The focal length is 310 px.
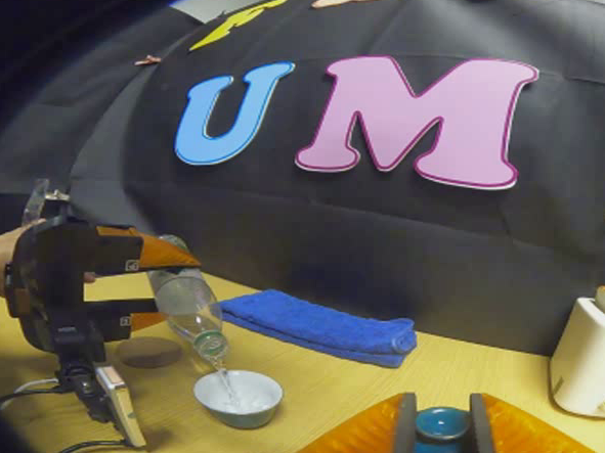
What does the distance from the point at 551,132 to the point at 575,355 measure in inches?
14.22

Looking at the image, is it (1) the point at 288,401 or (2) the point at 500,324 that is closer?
(1) the point at 288,401

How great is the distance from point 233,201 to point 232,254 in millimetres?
138

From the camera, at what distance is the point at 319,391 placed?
0.311m

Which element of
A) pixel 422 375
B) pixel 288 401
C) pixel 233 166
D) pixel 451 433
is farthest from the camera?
pixel 233 166

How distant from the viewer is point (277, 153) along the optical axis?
60.2 cm

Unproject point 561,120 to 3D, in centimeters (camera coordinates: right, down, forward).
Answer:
(33.6, -21.3, 31.1)

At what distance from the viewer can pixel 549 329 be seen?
1.138 ft

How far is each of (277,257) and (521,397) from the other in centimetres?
52.6

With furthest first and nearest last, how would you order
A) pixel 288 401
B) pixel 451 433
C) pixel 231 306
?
pixel 231 306
pixel 288 401
pixel 451 433

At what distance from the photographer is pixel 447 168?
423 mm

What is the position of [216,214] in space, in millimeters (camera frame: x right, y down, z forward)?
(-223, -46, 741)

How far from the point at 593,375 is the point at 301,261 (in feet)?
1.745

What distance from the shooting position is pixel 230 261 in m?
0.741

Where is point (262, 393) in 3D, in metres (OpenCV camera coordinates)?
(-0.057, 0.179, 0.271)

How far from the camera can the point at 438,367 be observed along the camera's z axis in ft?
1.168

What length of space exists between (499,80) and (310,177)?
0.370 m

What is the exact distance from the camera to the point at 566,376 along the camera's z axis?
0.213m

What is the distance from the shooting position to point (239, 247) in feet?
2.337

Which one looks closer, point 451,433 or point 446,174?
point 451,433

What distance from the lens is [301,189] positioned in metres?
0.581

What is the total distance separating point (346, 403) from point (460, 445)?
241 millimetres

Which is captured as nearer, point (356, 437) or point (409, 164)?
point (356, 437)
